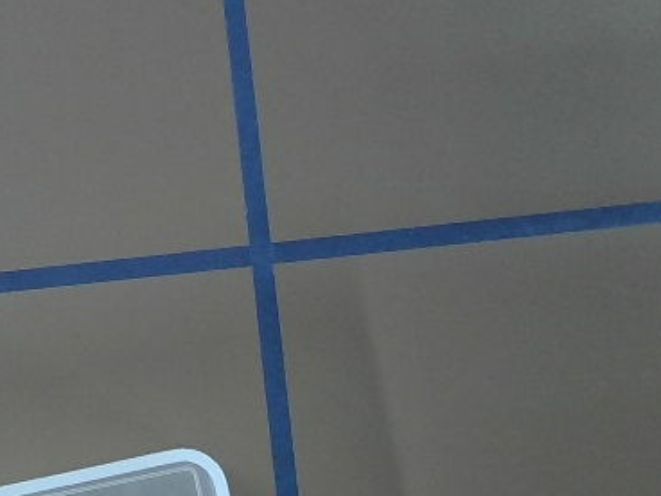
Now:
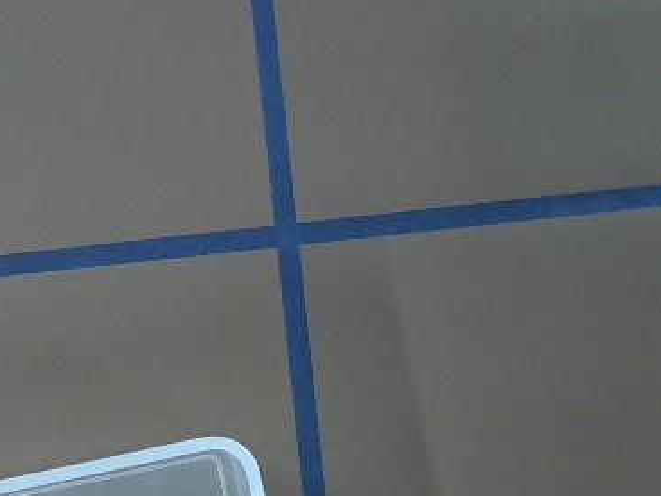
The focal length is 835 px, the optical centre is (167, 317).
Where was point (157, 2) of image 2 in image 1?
[136, 31]
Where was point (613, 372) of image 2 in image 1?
[575, 387]
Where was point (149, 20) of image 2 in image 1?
[129, 48]
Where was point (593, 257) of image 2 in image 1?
[556, 276]
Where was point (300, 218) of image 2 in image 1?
[274, 238]
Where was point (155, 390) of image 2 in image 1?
[134, 404]
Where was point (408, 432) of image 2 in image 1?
[378, 444]
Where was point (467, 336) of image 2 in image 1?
[435, 352]
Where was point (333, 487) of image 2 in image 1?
out of view
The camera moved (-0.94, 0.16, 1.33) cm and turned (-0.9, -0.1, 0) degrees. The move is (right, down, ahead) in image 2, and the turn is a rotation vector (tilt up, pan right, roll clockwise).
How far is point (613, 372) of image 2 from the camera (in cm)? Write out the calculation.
Match in image 1: (575, 387)
Lens distortion: small
With the camera's turn undone = (575, 387) rotated by (0.9, 0.1, 0) degrees = (576, 374)
Disparity in x = 576 - 613 = -37 px
Pixels from centre = 576 - 167 = 409 px
Depth = (focal length * move right - pixels from centre * move ahead) / disparity = (835 * (-0.94) - 409 * 1.33) / (-37) = (-784.9 - 543.97) / (-37) = -1328.87 / (-37) = 35.9 cm
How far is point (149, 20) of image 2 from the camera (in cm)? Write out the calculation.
Match in image 1: (129, 48)
Lens distortion: small
With the camera's turn undone = (129, 48) rotated by (0.9, 0.1, 0) degrees = (130, 33)
Disparity in x = 130 - 149 = -19 px
Pixels from centre = 130 - 167 = -37 px
Depth = (focal length * move right - pixels from centre * move ahead) / disparity = (835 * (-0.94) - (-37) * 1.33) / (-19) = (-784.9 - (-49.21)) / (-19) = -735.69 / (-19) = 38.7 cm
